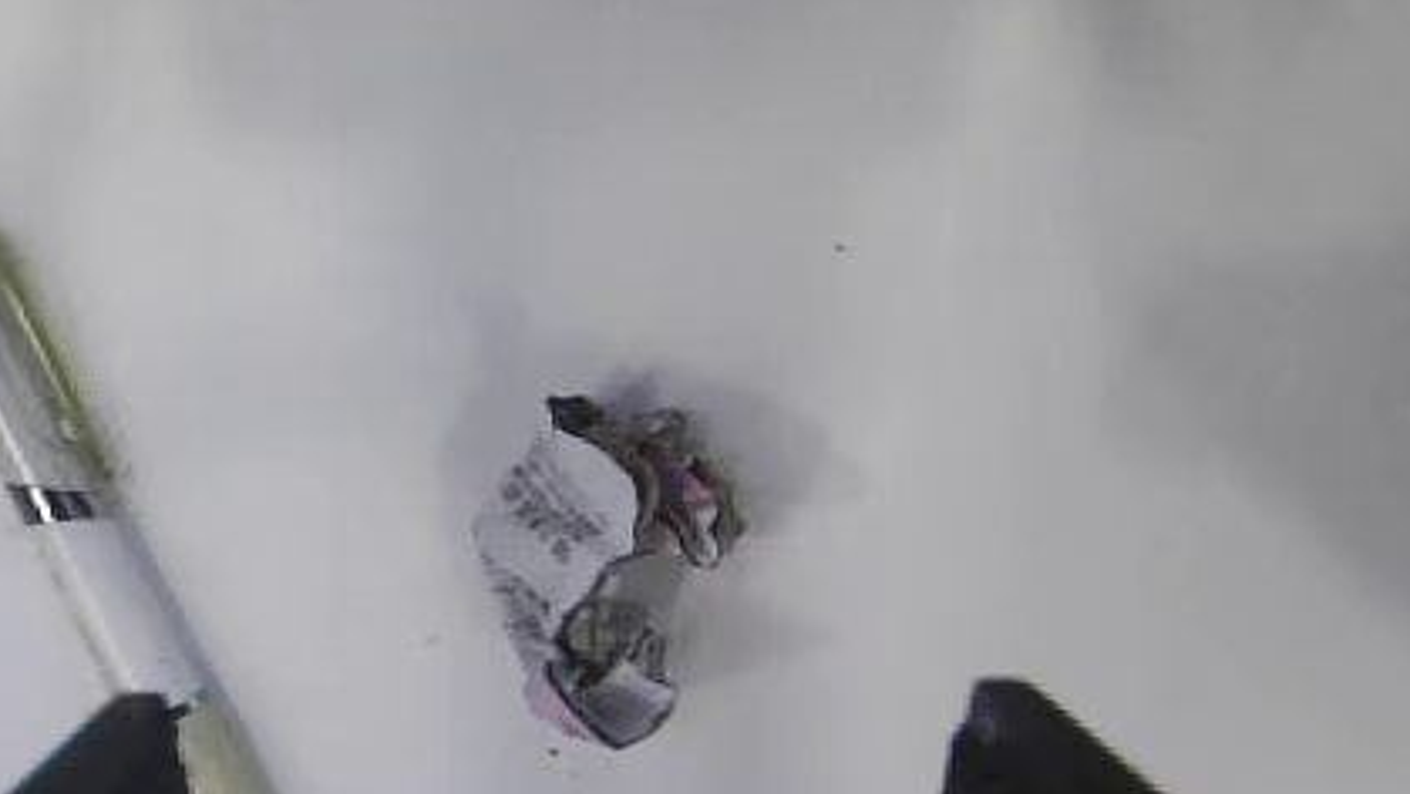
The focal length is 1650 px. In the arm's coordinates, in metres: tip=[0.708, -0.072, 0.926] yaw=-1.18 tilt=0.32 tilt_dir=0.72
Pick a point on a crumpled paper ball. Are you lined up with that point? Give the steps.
Crumpled paper ball: pixel (610, 560)
Spot straight below the gripper: (618, 483)
Error right in the image: about -0.001 m
Error up in the image: about -0.010 m
Image right, in the arm's axes = (cos(yaw), sin(yaw)) = (cos(-1.18), sin(-1.18)) = (0.381, -0.925)
Image up, in the arm's axes = (-sin(yaw), cos(yaw)) = (0.925, 0.381)
Move = error right * image right + error up * image up = -0.001 * (0.381, -0.925) + (-0.010) * (0.925, 0.381) = (-0.010, -0.003) m
Target = tip + move = (0.708, -0.072) + (-0.010, -0.003) = (0.698, -0.075) m
Distance to move = sqrt((-0.010)^2 + (-0.003)^2) = 0.010 m
Lined up (within 0.02 m)? 0.010 < 0.02, so yes
